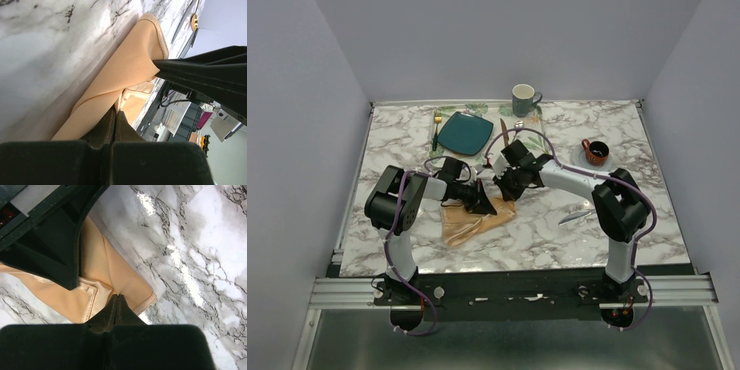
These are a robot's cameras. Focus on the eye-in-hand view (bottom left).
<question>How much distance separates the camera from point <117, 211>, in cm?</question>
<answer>Roughly 15 centimetres from the viewpoint.</answer>
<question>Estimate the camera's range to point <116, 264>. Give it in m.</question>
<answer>0.15 metres from the camera.</answer>
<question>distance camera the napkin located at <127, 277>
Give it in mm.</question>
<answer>I'd estimate 150 millimetres.</answer>
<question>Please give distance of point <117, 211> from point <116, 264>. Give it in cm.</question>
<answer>They're about 5 centimetres apart.</answer>
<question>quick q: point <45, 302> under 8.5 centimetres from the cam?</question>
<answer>no</answer>
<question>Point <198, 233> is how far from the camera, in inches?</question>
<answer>Estimated at 6 inches.</answer>
